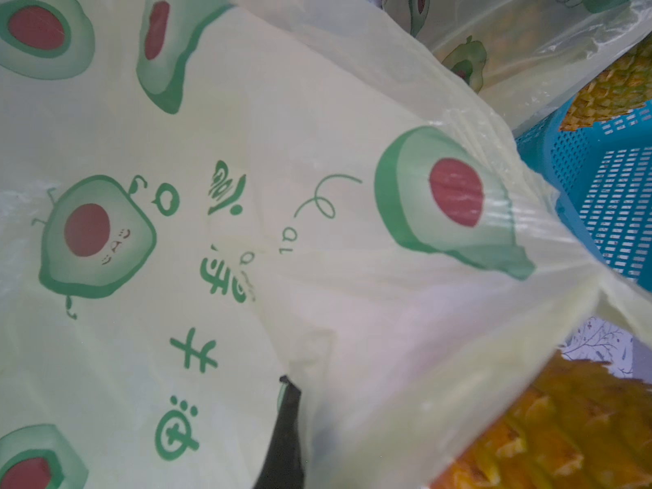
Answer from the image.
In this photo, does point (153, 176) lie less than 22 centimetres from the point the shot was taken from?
yep
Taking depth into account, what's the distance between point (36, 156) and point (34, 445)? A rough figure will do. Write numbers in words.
thirteen centimetres
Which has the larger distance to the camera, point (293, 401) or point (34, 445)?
point (34, 445)
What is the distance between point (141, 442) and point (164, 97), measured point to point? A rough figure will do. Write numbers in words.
sixteen centimetres
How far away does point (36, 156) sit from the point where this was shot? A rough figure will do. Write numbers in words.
thirteen centimetres
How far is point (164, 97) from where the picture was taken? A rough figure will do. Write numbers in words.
thirteen centimetres
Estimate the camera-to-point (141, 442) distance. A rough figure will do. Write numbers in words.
twelve centimetres
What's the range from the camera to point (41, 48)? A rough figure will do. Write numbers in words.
thirteen centimetres
